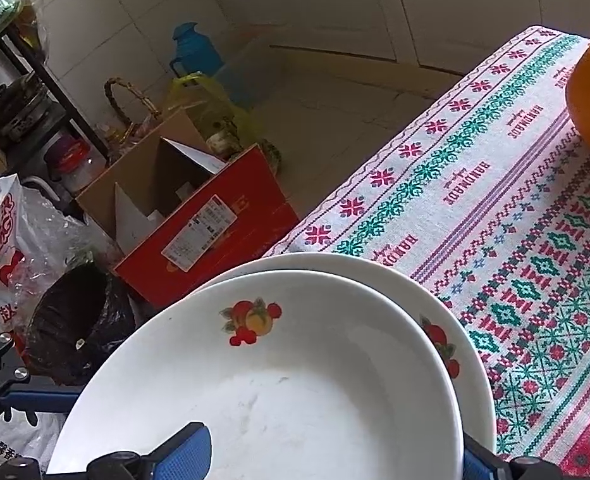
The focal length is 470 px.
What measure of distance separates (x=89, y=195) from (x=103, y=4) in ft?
2.844

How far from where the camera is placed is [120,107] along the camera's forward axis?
152.2 centimetres

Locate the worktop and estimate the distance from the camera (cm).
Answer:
(562, 244), 21.5 cm

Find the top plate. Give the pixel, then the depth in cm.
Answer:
(303, 416), 16.5 cm

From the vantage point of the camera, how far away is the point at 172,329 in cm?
19.8

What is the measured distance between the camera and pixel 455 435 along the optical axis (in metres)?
0.111

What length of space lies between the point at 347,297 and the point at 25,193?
1.080 m

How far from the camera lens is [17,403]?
7.92 inches

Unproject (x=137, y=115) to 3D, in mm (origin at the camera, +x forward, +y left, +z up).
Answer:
(1514, 533, 437)

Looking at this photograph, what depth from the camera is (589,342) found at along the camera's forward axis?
0.588ft

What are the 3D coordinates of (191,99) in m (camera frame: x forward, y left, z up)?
(1.173, 0.269, 0.370)

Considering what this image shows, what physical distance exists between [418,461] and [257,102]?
1.601 metres

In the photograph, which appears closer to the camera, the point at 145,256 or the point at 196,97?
the point at 145,256

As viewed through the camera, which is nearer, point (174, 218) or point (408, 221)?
point (408, 221)

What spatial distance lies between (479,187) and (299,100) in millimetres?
1343

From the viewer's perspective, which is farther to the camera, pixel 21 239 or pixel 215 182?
pixel 21 239

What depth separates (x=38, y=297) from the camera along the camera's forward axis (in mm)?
997

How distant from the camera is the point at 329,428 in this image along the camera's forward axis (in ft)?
0.517

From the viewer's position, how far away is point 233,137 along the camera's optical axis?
3.923ft
